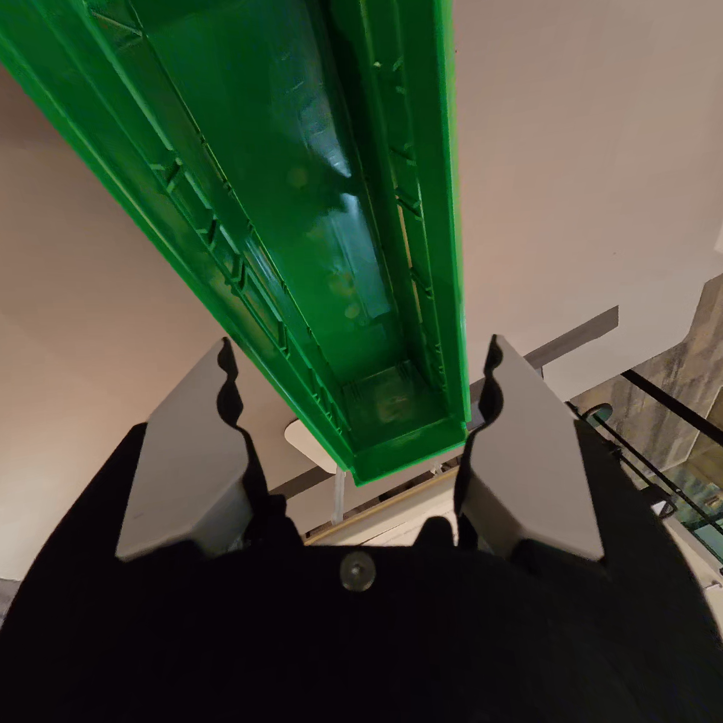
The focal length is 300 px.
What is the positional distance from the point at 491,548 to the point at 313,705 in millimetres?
47

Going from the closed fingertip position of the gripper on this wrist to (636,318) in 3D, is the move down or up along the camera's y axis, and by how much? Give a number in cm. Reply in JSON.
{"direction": "up", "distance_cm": 5.3}

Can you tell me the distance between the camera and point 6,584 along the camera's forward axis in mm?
975

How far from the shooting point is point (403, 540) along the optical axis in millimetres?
330

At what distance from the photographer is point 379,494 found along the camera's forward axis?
647 millimetres

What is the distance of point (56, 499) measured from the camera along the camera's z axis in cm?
42.6

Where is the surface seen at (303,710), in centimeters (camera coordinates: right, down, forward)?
(-0.7, 4.2, 3.7)

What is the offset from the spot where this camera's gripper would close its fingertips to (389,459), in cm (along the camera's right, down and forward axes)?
(2.4, 9.8, 10.6)

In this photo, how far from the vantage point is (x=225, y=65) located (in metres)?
0.15

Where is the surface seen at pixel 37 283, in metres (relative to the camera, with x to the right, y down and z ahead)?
(-0.286, -0.069, 0.268)

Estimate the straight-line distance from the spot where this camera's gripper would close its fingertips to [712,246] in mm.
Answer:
589

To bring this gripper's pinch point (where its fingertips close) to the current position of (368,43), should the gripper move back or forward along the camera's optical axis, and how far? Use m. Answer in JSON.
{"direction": "back", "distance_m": 0.031}

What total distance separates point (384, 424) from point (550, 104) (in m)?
0.33

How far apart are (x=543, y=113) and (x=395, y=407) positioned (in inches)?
12.03

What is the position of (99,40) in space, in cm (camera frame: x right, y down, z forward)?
(-9.2, -11.3, 10.7)

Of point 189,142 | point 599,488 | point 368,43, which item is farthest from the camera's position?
point 189,142

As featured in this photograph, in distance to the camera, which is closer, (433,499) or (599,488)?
(599,488)

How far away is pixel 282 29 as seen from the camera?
148 millimetres

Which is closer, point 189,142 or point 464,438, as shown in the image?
point 189,142

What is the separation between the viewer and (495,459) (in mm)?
73

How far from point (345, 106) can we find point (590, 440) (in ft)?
0.65

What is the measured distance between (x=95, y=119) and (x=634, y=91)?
0.43 m

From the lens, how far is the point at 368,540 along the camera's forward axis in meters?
0.32

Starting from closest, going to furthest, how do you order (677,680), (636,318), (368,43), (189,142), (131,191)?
(677,680) → (131,191) → (368,43) → (189,142) → (636,318)

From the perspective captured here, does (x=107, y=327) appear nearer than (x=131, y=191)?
No

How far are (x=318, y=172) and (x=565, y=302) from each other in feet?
1.31

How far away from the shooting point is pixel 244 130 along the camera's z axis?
0.17m
